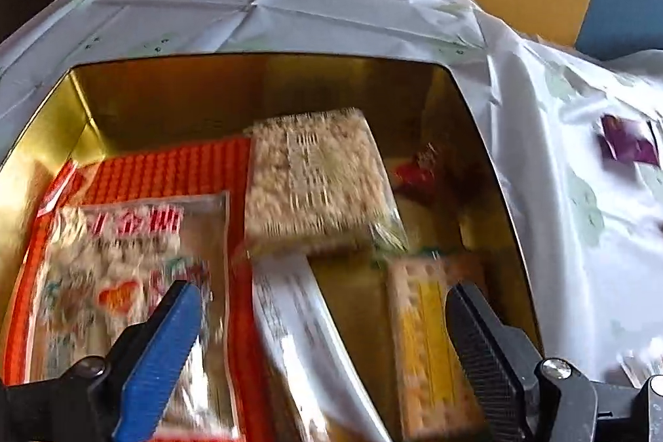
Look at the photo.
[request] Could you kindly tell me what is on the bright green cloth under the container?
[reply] The cloth is mostly white, not bright green.
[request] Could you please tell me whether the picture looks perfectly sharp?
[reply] No, it's somewhat blurry.
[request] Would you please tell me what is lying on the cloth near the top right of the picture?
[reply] It is a small, shiny purple wrapper or wrapped item.
[request] open gripper how much for the rice-cake pack at (321, 177)? Roughly is fine.
[reply] 8 centimeters.
[request] From where this photo was taken, how far away is the orange packet at (144, 244)? Roughly is fine.
[reply] 20 centimeters.
